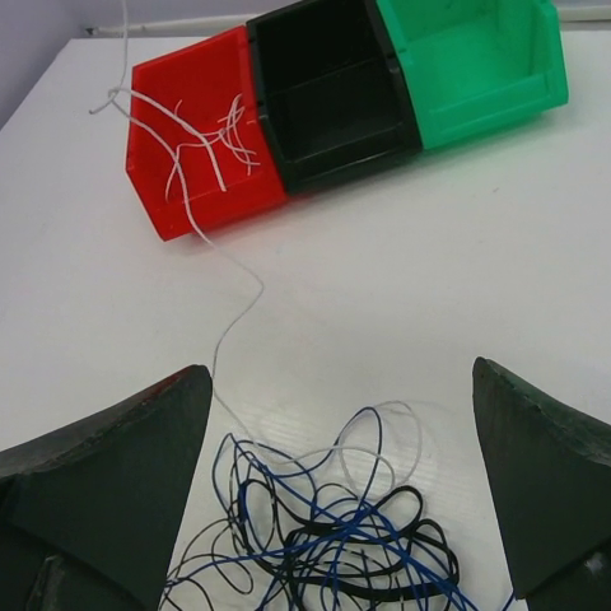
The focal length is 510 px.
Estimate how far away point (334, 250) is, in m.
0.422
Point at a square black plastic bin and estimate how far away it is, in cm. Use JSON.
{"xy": [336, 113], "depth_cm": 49.4}
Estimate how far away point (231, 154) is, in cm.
50.5
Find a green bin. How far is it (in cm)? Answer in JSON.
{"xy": [480, 60], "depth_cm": 47.4}
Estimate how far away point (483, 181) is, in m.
0.416
